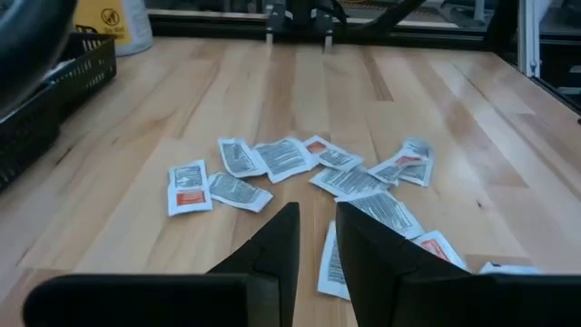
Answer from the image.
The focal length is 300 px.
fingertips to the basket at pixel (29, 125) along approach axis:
149 millimeters
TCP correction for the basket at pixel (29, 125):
left 236 millimeters and up 3 millimeters
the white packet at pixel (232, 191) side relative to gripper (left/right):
left
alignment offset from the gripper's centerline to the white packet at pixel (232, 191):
left 60 millimeters and down 48 millimeters
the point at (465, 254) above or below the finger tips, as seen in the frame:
below
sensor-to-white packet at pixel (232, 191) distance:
246 millimeters
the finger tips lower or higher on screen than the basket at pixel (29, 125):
lower
